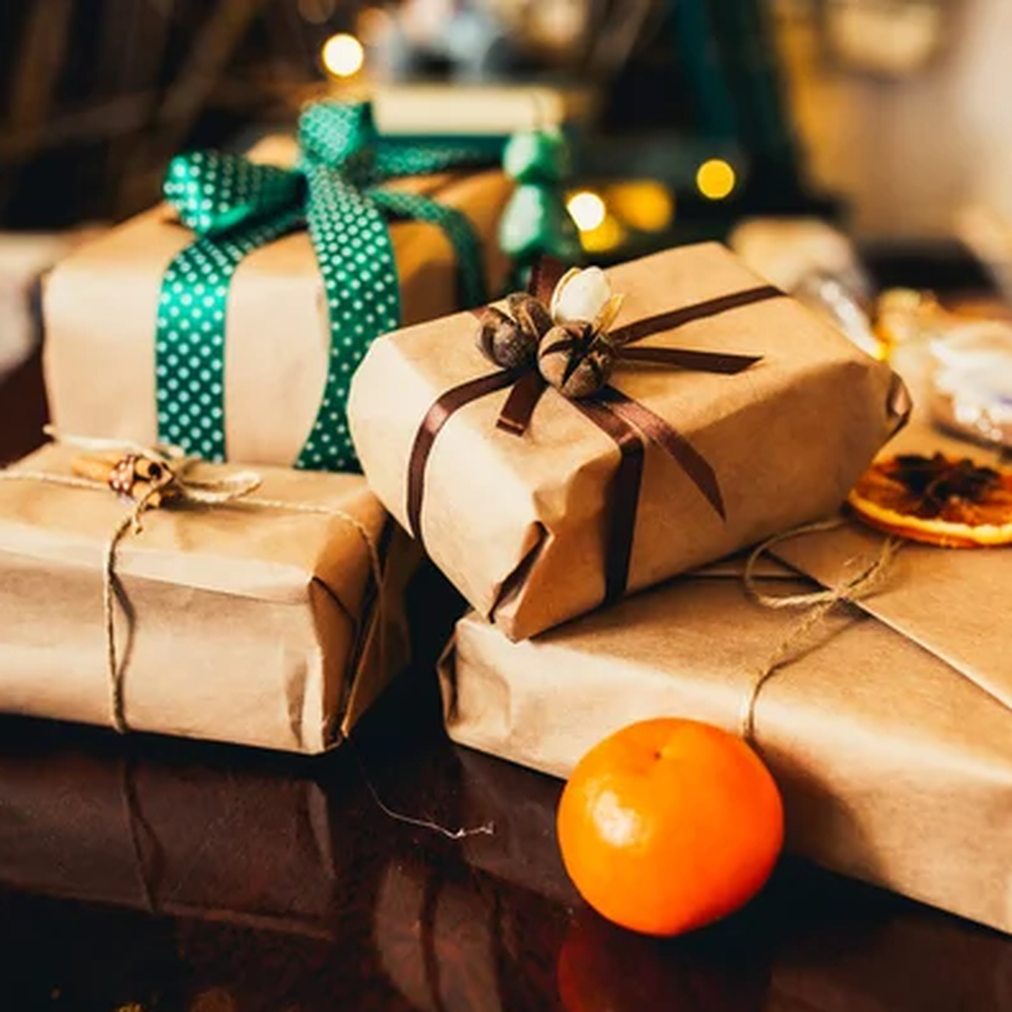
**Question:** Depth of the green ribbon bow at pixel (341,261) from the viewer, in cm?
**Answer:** Roughly 66.3 centimeters from the viewpoint.

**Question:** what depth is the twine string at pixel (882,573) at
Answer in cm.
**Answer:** Around 61.1 centimeters.

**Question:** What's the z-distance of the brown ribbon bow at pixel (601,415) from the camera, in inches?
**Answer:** The depth is 23.0 inches.

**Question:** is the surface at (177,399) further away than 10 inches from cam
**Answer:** Yes

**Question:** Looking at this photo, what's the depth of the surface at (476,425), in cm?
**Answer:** Looks like 57.9 centimeters.

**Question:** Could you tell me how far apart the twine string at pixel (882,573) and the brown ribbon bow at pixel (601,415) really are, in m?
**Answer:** 0.104 meters or so.

